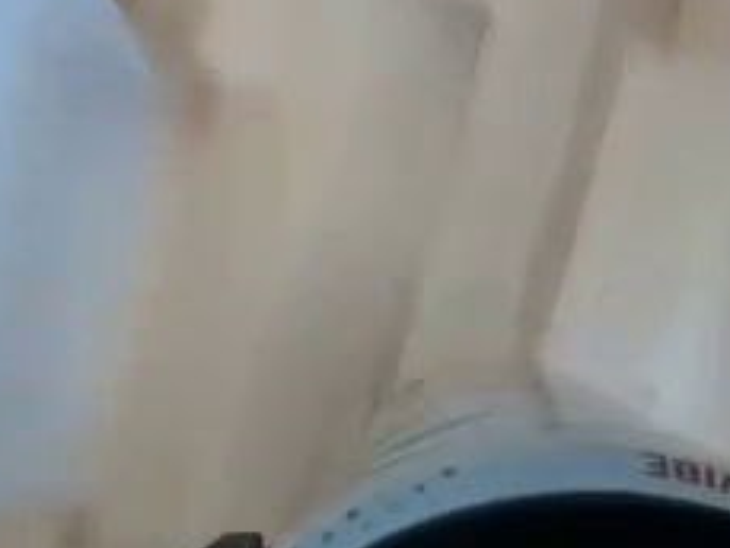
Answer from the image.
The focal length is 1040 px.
How far back from the lens is the spot at pixel <192, 17> (cm)? Reply in plain English.
I'd estimate 34.9 centimeters.
depth of the spot at pixel <81, 27>
In cm, please. Reply in plain English.
35.2 centimeters, roughly.
How far is the spot at pixel <285, 489> from where the picture was taken (cm)? Reply in plain English.
32.3 centimeters.
distance the spot at pixel <192, 17> and the spot at pixel <635, 367>
In cm, please. Reply in plain English.
About 18.1 centimeters, straight-line.
Estimate the camera's range to the spot at pixel <164, 125>. In cm, please. Reply in plain English.
Roughly 34.5 centimeters.
